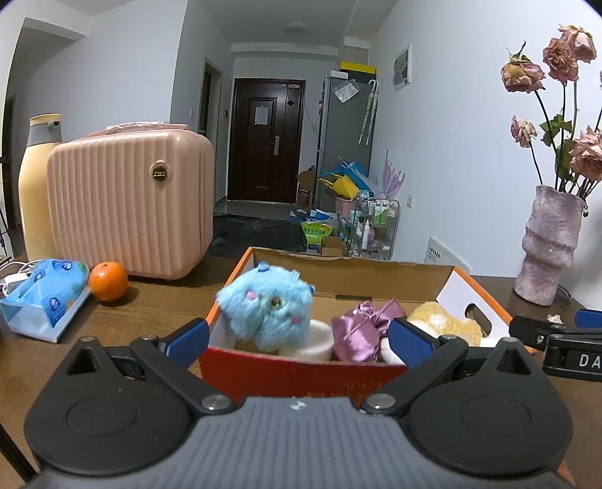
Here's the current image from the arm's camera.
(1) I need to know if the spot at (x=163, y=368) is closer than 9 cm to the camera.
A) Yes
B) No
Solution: A
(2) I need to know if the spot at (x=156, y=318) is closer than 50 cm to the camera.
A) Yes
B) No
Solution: A
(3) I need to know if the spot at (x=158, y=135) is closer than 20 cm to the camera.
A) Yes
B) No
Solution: B
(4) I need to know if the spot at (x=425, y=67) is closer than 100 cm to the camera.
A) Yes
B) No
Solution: B
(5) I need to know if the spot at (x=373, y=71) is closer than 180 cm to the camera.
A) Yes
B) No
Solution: B
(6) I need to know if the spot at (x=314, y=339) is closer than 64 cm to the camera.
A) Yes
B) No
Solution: A
